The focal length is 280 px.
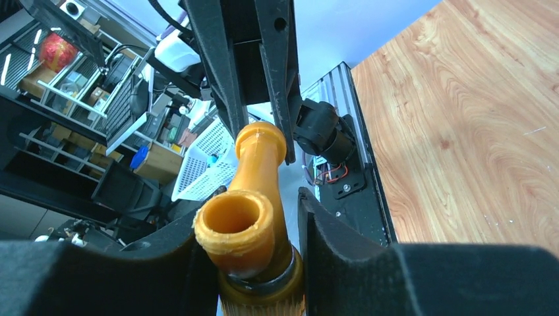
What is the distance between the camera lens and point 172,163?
13.830 feet

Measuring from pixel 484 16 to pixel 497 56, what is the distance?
107mm

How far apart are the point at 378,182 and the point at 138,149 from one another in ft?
14.113

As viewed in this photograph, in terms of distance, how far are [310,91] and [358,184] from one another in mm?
393

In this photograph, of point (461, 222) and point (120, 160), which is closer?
point (461, 222)

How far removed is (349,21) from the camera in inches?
26.92

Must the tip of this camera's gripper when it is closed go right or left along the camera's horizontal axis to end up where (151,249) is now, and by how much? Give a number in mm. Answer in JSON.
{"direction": "left", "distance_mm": 24}

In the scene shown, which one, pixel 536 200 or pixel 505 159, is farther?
pixel 505 159

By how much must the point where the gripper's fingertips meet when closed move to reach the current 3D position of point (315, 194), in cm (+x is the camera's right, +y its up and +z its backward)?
(8.8, -6.2, -45.5)

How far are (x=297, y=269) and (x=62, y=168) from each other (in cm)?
456.2

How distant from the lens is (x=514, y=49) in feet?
1.407

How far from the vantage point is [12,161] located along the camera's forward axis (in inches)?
127.72

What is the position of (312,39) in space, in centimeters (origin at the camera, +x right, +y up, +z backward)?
(9.2, 30.0, -72.7)

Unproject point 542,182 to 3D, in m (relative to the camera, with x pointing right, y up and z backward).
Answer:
(0.309, -0.030, -0.326)

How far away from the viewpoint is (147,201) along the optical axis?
3154mm

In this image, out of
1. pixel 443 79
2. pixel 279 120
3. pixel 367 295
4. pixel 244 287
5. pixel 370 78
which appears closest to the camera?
pixel 367 295

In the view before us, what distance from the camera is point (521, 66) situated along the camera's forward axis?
408 millimetres

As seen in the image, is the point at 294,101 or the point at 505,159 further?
the point at 505,159

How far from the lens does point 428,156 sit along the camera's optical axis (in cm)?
45.0

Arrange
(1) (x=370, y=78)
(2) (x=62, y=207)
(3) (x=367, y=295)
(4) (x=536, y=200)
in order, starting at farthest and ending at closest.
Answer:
1. (2) (x=62, y=207)
2. (1) (x=370, y=78)
3. (4) (x=536, y=200)
4. (3) (x=367, y=295)

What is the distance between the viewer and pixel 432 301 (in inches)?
1.21

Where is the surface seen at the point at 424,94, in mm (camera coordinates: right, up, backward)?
(271, 113, -515)

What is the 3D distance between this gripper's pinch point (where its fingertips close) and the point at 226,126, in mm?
77

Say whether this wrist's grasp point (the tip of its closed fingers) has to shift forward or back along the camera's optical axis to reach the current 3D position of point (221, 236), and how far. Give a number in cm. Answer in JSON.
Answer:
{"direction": "back", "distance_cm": 7.2}

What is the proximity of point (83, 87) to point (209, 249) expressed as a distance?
4.332 meters

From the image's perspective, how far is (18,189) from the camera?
2.939m

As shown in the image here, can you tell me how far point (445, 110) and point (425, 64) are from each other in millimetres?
131
